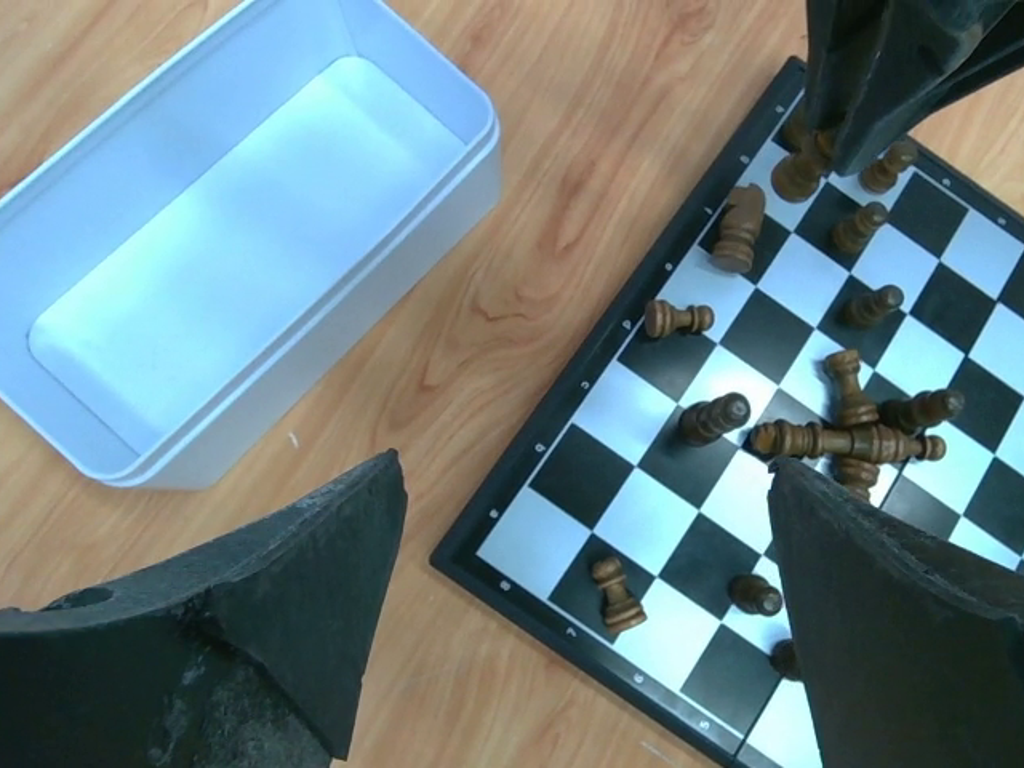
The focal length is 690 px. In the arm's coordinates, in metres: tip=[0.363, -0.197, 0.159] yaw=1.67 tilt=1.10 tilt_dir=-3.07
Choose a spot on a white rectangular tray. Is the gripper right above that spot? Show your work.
White rectangular tray: at (159, 288)
Where the gripper would land: (565, 500)
Error right in the picture ≈ -0.171 m
Error up in the picture ≈ 0.084 m
Picture right, in the arm's axes = (cos(yaw), sin(yaw)) = (cos(1.67), sin(1.67)) = (-0.099, 0.995)
Picture up, in the arm's axes = (-sin(yaw), cos(yaw)) = (-0.995, -0.099)
Move = error right × picture right + error up × picture up = -0.171 × (-0.099, 0.995) + 0.084 × (-0.995, -0.099) = (-0.067, -0.178) m
New position = tip + move = (0.363, -0.197) + (-0.067, -0.178) = (0.296, -0.375) m
Distance to move = √((-0.067)² + (-0.178)²) = 0.190 m
Lined up (within 0.02 m)? 0.190 ≥ 0.02, so no
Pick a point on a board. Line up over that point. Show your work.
Board: at (1016, 328)
Where the gripper would land: (565, 500)
Error right in the picture ≈ 0.204 m
Error up in the picture ≈ 0.080 m
Picture right, in the arm's axes = (cos(yaw), sin(yaw)) = (cos(1.67), sin(1.67)) = (-0.099, 0.995)
Picture up, in the arm's axes = (-sin(yaw), cos(yaw)) = (-0.995, -0.099)
Move = error right × picture right + error up × picture up = 0.204 × (-0.099, 0.995) + 0.080 × (-0.995, -0.099) = (-0.100, 0.195) m
New position = tip + move = (0.363, -0.197) + (-0.100, 0.195) = (0.263, -0.002) m
Distance to move = √((-0.100)² + 0.195²) = 0.219 m
Lined up before moving (within 0.02 m)? 0.219 ≥ 0.02, so no
